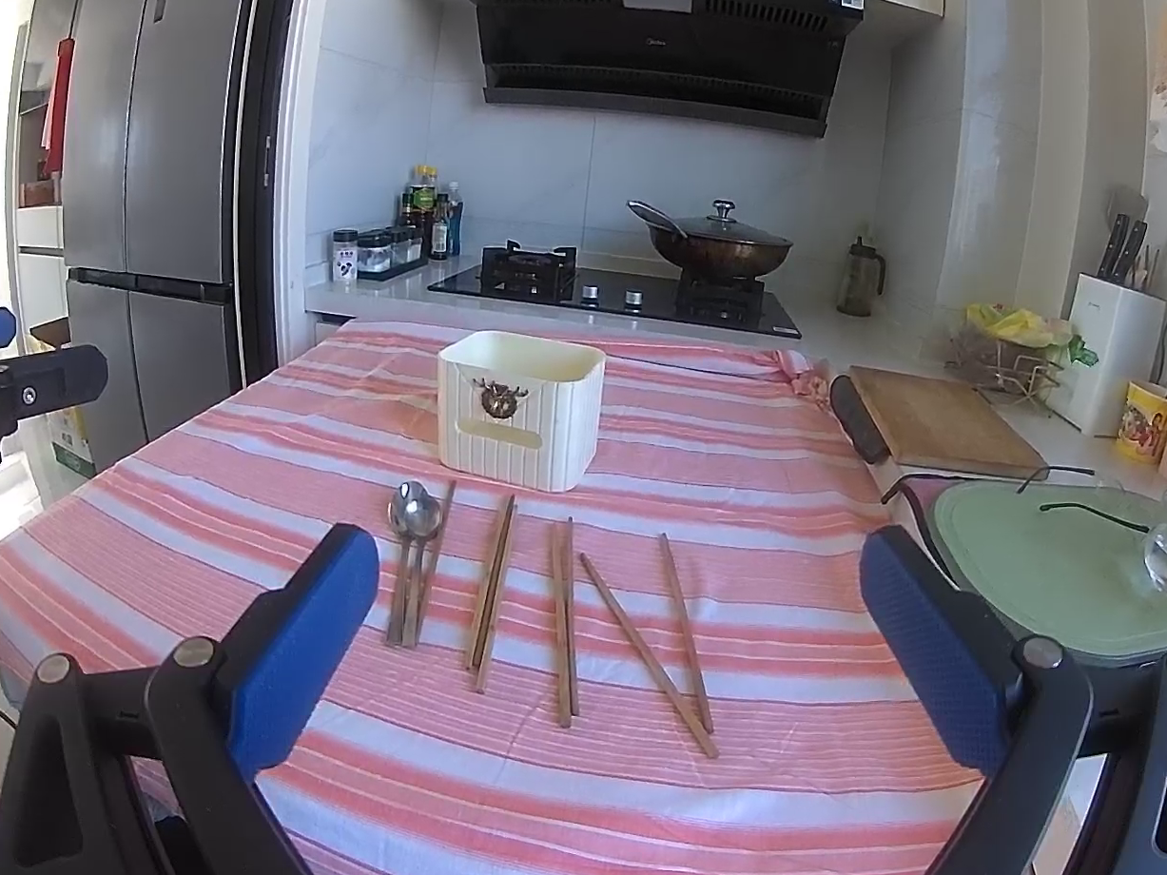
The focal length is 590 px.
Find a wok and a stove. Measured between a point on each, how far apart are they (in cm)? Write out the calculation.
Wok: pixel (713, 247), depth ≈ 113.8 cm
Stove: pixel (539, 277), depth ≈ 127.9 cm
Offset in the image plane ≈ 36.5 cm
Depth offset = 127.9 - 113.8 = 14.1 cm
Distance = sqrt(offset in the image plane^2 + depth offset^2) = sqrt(36.5^2 + 14.1^2) = 39.1 cm
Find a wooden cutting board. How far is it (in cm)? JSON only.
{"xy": [936, 423], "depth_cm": 66.9}
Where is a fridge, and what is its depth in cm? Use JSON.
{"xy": [159, 45], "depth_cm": 91.7}
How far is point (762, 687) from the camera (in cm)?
35.9
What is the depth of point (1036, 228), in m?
0.910
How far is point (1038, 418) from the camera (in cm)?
77.1
